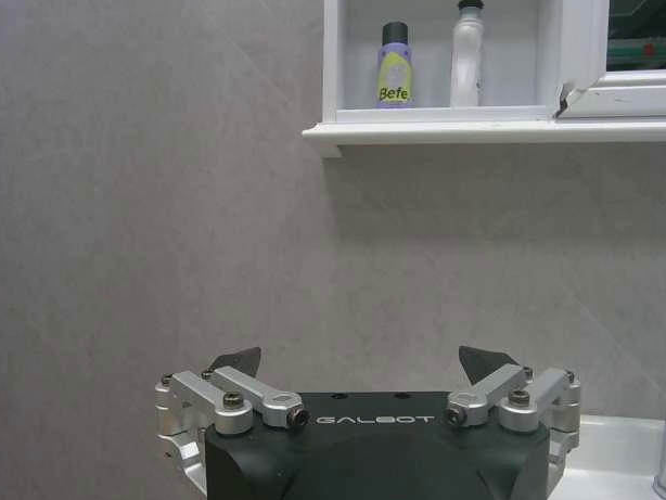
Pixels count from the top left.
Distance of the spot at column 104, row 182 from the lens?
Looks like 69.1 cm.
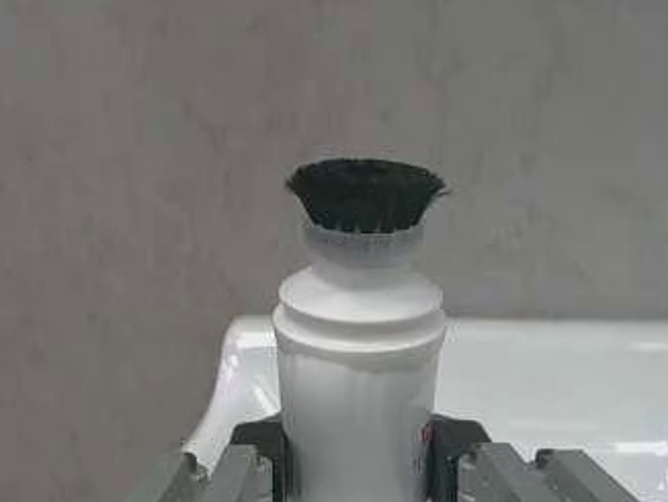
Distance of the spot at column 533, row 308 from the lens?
Looks like 39.3 cm.
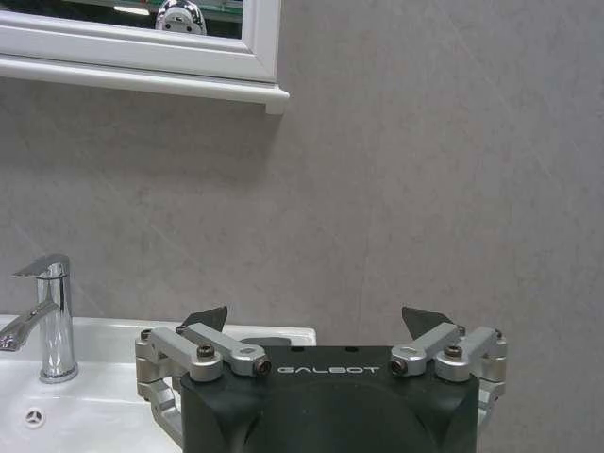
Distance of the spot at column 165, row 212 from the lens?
Looks like 60.7 cm.
